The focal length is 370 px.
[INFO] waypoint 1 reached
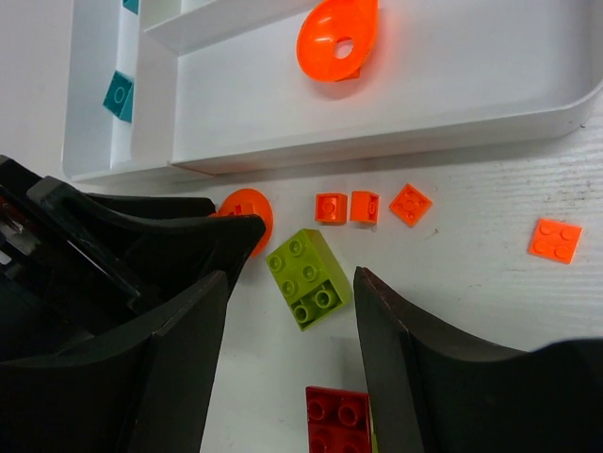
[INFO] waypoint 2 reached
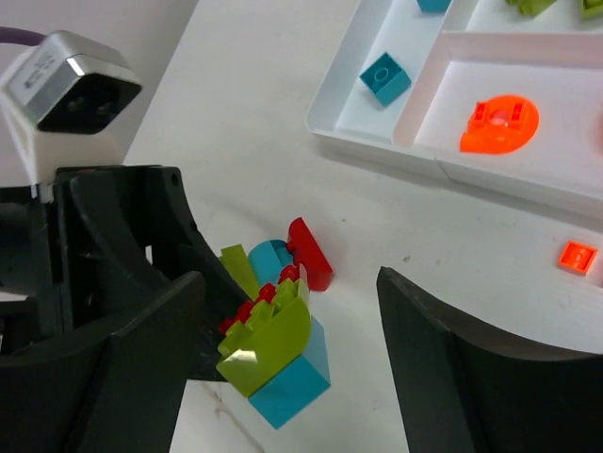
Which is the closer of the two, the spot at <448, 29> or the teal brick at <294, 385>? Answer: the teal brick at <294, 385>
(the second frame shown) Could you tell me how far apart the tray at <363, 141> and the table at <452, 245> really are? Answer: 10 cm
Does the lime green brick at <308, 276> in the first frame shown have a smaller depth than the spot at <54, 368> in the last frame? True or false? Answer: false
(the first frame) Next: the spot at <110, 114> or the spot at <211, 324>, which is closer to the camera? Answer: the spot at <211, 324>
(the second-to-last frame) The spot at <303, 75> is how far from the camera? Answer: 23 cm
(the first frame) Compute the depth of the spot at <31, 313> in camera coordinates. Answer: 14 cm
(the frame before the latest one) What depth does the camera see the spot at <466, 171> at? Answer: 18 cm
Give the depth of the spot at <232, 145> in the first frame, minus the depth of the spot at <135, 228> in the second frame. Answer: 4 cm
